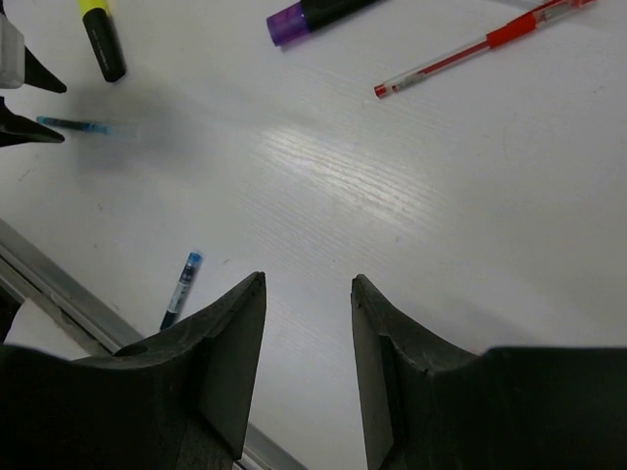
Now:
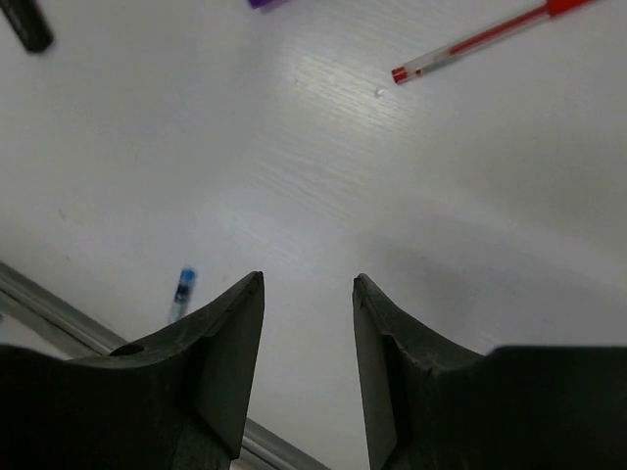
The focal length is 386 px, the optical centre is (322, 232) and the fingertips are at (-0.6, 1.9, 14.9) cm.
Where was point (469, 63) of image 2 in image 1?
[433, 83]
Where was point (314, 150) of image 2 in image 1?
[312, 149]
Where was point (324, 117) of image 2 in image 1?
[323, 124]
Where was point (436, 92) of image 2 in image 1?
[408, 106]
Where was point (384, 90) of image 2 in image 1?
[368, 102]
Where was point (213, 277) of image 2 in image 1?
[216, 262]
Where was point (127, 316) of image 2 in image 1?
[136, 299]
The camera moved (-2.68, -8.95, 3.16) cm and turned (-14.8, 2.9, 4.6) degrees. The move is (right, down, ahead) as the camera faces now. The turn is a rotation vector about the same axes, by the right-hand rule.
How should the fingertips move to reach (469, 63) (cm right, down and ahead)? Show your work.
In image 1: (433, 83)
Lens distortion: small
Without the rotation = (433, 83) rotated by (14.8, -2.9, -4.6) degrees = (409, -54)
Disparity in y = -54 - 63 = -117 px
Pixels from centre = -54 - 232 = -286 px
Depth = (focal length · move down - pixels from centre · move ahead) / disparity = (386 · (-8.95) - (-286) · 3.16) / (-117) = (-3454.7 - (-903.76)) / (-117) = -2550.94 / (-117) = 21.8 cm
Right of the camera ≈ 8.4 cm
Down from the camera ≈ -9.7 cm
From the fingertips = (right, down, depth) - fingertips = (8.4, -9.7, 21.8) - (-0.6, 1.9, 14.9) = (9.0, -11.6, 6.9) cm
If I closed now, would that point be between the fingertips? no
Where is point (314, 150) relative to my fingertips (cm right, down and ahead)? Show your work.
In image 1: (312, 149)
Lens distortion: small
Without the rotation = (312, 149) rotated by (14.8, -2.9, -4.6) degrees = (279, 38)
Disparity in y = 38 - 150 = -112 px
Pixels from centre = 38 - 232 = -194 px
Depth = (focal length · move down - pixels from centre · move ahead) / disparity = (386 · (-8.95) - (-194) · 3.16) / (-112) = (-3454.7 - (-613.04)) / (-112) = -2841.66 / (-112) = 25.4 cm
Right of the camera = (x - centre x) · depth / focal length = (314 - 322) · 25.4 / 386 = -0.5 cm
Down from the camera = (y - centre y) · depth / focal length = (150 - 232) · 25.4 / 386 = -5.4 cm
From the fingertips = (right, down, depth) - fingertips = (-0.5, -5.4, 25.4) - (-0.6, 1.9, 14.9) = (0.1, -7.3, 10.5) cm
If I closed now, would that point be between the fingertips? no
